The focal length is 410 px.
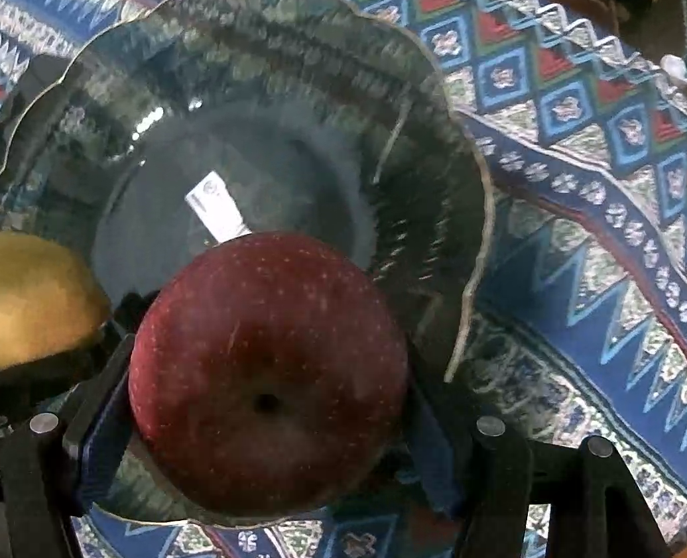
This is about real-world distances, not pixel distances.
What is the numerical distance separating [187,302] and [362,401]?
4.2 centimetres

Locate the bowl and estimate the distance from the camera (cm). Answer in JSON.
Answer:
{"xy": [284, 30], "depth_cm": 16.8}

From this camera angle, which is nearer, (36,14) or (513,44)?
(513,44)

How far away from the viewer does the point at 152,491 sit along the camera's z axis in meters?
0.125

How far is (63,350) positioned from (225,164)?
0.121 meters

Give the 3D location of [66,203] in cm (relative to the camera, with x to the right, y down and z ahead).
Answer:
(-16.5, -4.4, 20.2)

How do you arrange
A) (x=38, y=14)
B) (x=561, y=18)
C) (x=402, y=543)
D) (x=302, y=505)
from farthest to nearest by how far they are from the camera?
(x=38, y=14), (x=561, y=18), (x=402, y=543), (x=302, y=505)

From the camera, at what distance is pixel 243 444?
0.078m

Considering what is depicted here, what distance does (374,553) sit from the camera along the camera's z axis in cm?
13.6

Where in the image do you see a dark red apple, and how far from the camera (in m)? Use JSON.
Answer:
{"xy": [268, 382], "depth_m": 0.078}

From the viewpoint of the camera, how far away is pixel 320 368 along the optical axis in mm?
80

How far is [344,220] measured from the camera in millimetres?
177

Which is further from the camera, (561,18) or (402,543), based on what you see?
(561,18)

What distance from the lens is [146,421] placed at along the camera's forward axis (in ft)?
0.253

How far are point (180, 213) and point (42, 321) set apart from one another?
98 mm

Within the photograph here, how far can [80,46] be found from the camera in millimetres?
221

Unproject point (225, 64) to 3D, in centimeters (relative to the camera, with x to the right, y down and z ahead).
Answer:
(-6.3, -11.9, 19.8)

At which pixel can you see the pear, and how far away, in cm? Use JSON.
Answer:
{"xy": [9, 302], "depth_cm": 10.6}

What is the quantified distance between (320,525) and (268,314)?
11.6 centimetres

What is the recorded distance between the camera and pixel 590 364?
14.4 cm
